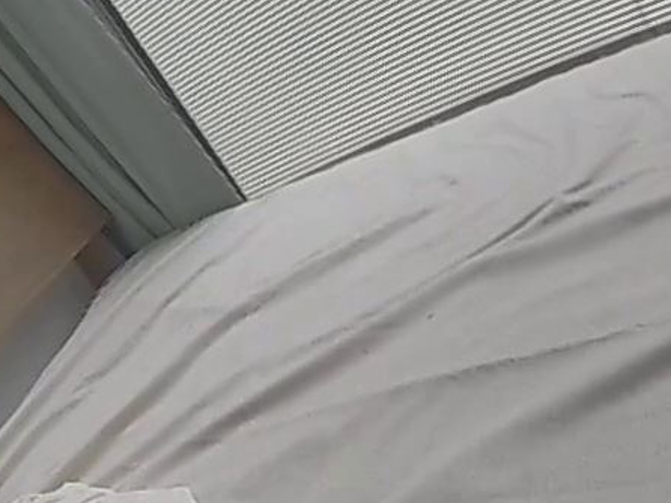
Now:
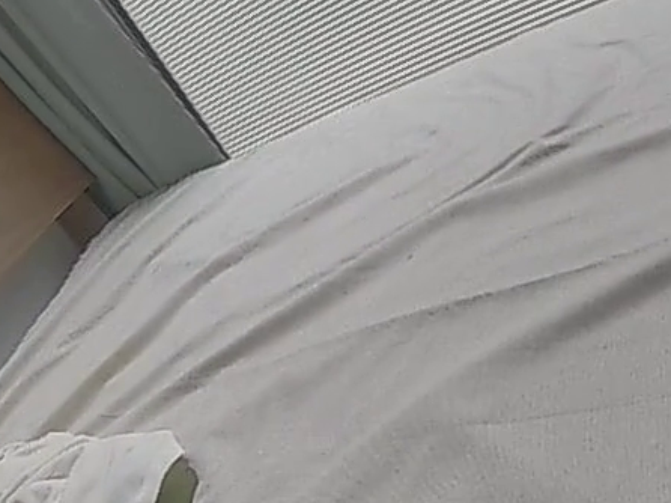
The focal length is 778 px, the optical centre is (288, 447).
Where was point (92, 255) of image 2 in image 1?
[108, 296]
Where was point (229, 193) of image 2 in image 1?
[246, 237]
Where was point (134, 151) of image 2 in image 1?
[152, 192]
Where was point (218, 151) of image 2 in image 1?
[236, 193]
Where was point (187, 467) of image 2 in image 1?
out of view
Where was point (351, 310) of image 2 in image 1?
[371, 370]
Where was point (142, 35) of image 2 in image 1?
[160, 75]
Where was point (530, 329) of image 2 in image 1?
[554, 398]
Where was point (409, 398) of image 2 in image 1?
[432, 466]
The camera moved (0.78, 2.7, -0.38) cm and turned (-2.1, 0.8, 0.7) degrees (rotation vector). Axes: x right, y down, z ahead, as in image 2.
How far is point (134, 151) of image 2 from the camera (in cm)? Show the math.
Same point in image 1: (152, 192)
Lens distortion: too large to triangulate
Estimated depth: about 141.3 cm
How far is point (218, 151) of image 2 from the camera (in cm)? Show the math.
Same point in image 1: (236, 193)
Lens distortion: too large to triangulate
Estimated depth: about 140.8 cm
